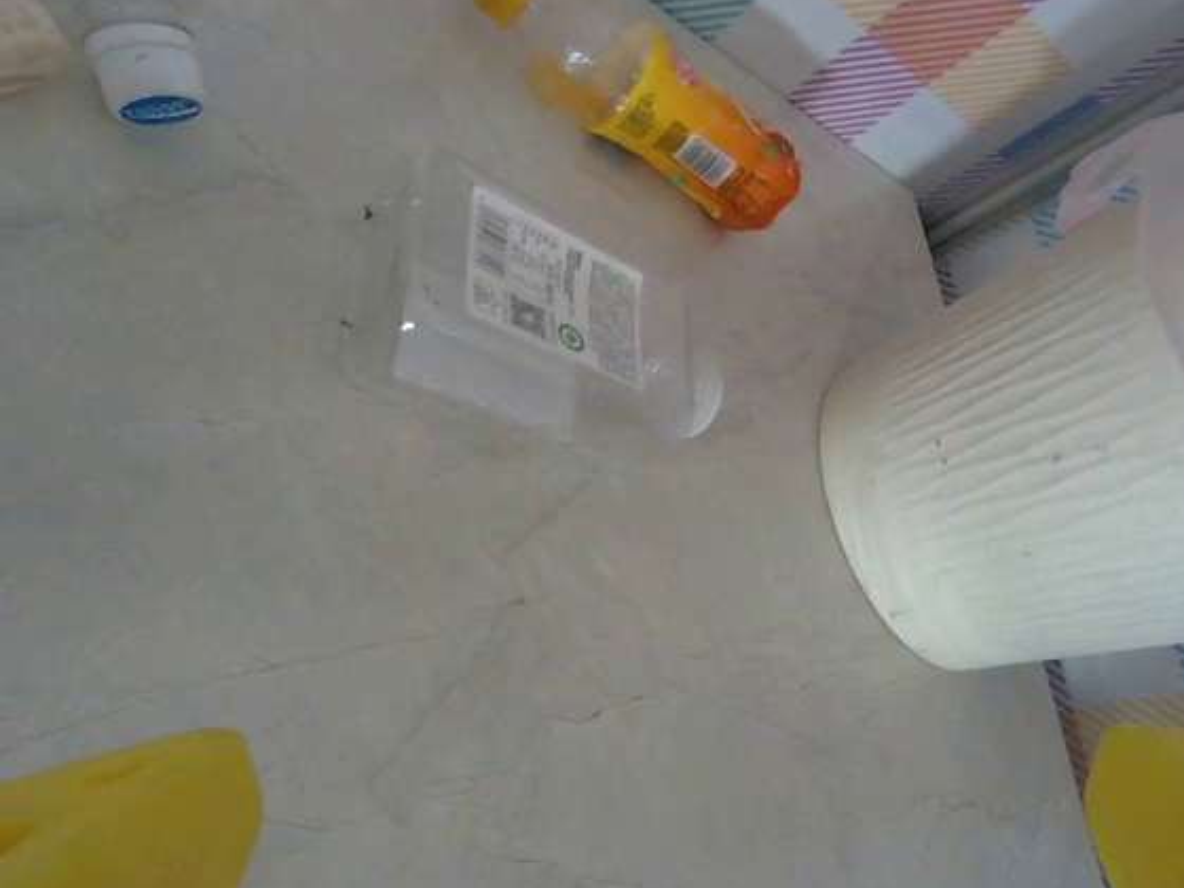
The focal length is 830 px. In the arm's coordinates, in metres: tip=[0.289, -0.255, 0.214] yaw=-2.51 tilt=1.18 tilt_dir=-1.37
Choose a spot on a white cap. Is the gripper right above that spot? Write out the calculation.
White cap: at (144, 66)
Spot straight below the gripper: (132, 877)
Gap right in the image ≈ -0.073 m
Gap up in the image ≈ 0.224 m
Image right, in the arm's axes = (cos(yaw), sin(yaw)) = (cos(-2.51), sin(-2.51)) = (-0.807, -0.590)
Image up, in the arm's axes = (-sin(yaw), cos(yaw)) = (0.590, -0.807)
Move = gap right × image right + gap up × image up = -0.073 × (-0.807, -0.590) + 0.224 × (0.590, -0.807) = (0.191, -0.138) m
New position = tip + move = (0.289, -0.255) + (0.191, -0.138) = (0.480, -0.393) m
Distance to move = √(0.191² + (-0.138)²) = 0.236 m
Lined up (within 0.02 m)? 0.236 ≥ 0.02, so no
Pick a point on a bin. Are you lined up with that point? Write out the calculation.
Bin: at (1037, 478)
Spot straight below the gripper: (132, 877)
Gap right in the image ≈ 0.309 m
Gap up in the image ≈ 0.182 m
Image right, in the arm's axes = (cos(yaw), sin(yaw)) = (cos(-2.51), sin(-2.51)) = (-0.807, -0.590)
Image up, in the arm's axes = (-sin(yaw), cos(yaw)) = (0.590, -0.807)
Move = gap right × image right + gap up × image up = 0.309 × (-0.807, -0.590) + 0.182 × (0.590, -0.807) = (-0.142, -0.329) m
New position = tip + move = (0.289, -0.255) + (-0.142, -0.329) = (0.147, -0.584) m
Distance to move = √((-0.142)² + (-0.329)²) = 0.358 m
Lined up (within 0.02 m)? 0.358 ≥ 0.02, so no
